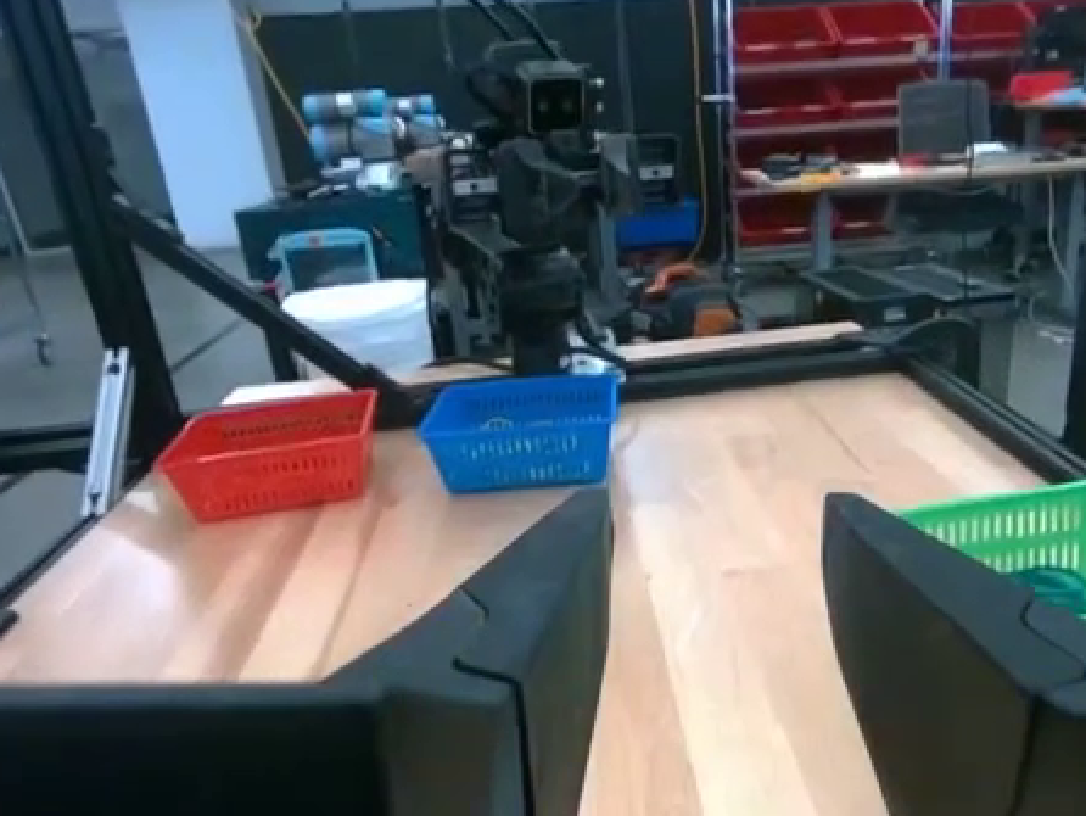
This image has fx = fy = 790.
red basket in view: Yes.
green basket (x, y): 1084,563
blue basket position in the image: 522,432
